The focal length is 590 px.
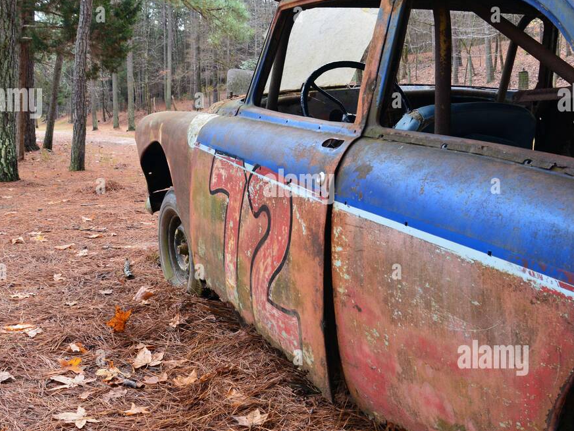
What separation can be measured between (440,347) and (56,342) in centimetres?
251

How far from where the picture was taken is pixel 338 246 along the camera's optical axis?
211 cm

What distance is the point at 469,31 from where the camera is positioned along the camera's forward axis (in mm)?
17273

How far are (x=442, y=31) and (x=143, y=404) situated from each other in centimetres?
207

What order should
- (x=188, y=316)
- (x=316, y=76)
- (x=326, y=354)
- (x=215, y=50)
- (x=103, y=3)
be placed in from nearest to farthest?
(x=326, y=354) < (x=316, y=76) < (x=188, y=316) < (x=103, y=3) < (x=215, y=50)

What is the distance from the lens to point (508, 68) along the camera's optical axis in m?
3.27

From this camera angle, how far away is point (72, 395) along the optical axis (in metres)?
2.84

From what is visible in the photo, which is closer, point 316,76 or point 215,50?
point 316,76

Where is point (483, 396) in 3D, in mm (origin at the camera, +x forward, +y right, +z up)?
(1587, 530, -487)

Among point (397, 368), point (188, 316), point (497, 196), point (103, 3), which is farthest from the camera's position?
point (103, 3)

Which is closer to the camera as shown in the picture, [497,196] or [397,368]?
[497,196]

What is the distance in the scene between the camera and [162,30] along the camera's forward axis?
4773 cm

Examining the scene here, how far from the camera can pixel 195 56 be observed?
3935 cm

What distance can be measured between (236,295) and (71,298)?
1715 mm

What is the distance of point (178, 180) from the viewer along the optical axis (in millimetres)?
3834

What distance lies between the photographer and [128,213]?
766 cm

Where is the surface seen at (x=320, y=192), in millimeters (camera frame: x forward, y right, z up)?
(2211, 125, 87)

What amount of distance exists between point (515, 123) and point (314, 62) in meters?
2.04

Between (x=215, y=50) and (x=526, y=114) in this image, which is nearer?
(x=526, y=114)

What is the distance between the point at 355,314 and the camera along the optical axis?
2.05m

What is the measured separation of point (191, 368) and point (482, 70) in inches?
965

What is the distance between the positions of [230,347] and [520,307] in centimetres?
213

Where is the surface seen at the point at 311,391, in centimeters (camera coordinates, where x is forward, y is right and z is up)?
(276, 11, -82)
